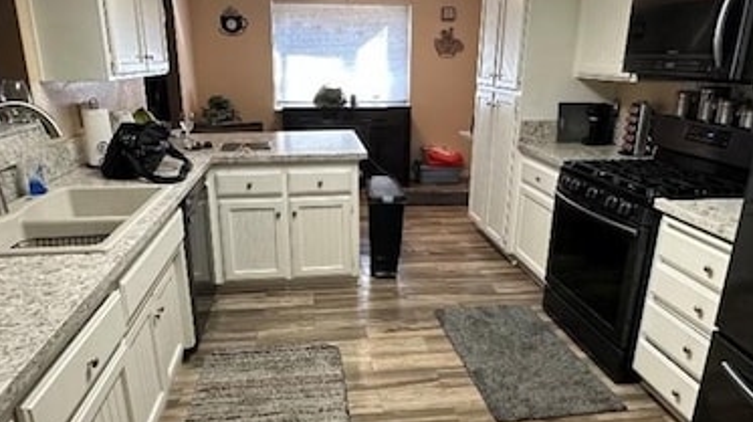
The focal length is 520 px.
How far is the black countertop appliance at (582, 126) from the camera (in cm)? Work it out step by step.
Endpoints: (556, 123), (614, 123)
True size ≈ 38.4 cm
Size in the image = 614 - 556 = 58 px
Distance from the camera = focal length × true size / size in the image = 520 × 38.4 / 58 = 344.3 cm
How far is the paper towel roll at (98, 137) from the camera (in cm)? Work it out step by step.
Endpoints: (95, 108), (98, 166)
True size ≈ 28.9 cm
Size in the image = √((98 - 95)² + (166 - 108)²) = 58 px
Distance from the camera = focal length × true size / size in the image = 520 × 28.9 / 58 = 259.1 cm
